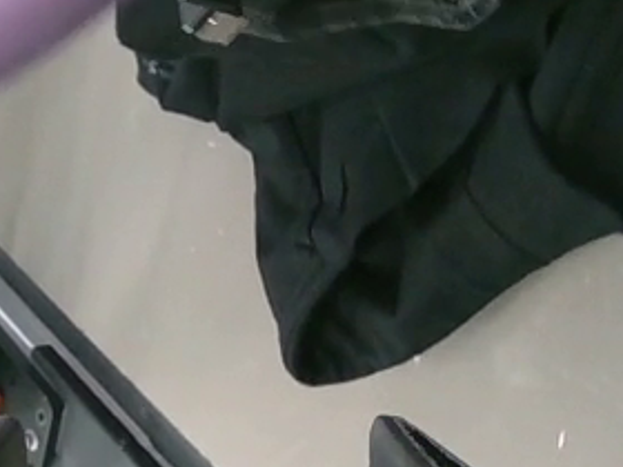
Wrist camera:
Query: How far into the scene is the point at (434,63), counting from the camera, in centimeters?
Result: Around 29.3 cm.
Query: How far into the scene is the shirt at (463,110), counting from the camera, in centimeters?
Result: Around 28.6 cm.
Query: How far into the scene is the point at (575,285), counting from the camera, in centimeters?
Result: Around 28.6 cm.
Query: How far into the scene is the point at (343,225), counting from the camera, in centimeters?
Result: Around 30.1 cm.
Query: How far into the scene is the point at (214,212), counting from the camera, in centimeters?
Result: Around 40.7 cm.
